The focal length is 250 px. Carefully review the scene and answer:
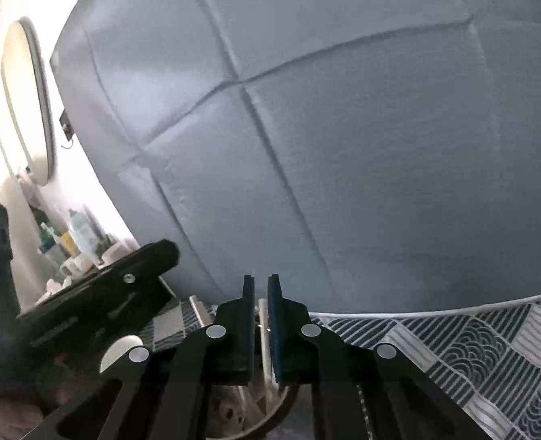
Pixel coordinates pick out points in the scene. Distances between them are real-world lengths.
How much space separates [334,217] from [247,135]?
0.115 m

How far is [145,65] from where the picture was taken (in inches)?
8.64

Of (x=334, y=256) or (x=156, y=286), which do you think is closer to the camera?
(x=334, y=256)

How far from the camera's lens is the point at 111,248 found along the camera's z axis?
1.556 feet

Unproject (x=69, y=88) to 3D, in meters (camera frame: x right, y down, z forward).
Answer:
(-0.365, -0.246, 0.295)

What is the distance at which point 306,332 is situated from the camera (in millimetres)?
79

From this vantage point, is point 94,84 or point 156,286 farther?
point 156,286

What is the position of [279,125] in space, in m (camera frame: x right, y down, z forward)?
(0.009, -0.082, 0.207)

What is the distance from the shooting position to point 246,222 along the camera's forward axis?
292 millimetres

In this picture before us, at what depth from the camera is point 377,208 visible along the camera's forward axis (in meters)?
0.213

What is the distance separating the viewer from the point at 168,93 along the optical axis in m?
0.231

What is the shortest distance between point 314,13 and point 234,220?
23.9 centimetres

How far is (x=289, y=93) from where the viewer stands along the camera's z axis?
18.6 centimetres

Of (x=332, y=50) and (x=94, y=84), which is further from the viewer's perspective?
(x=94, y=84)

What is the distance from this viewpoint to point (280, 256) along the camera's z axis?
0.990ft

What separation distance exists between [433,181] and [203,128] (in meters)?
0.225

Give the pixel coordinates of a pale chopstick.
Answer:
(265, 344)

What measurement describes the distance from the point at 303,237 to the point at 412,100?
17.6 cm
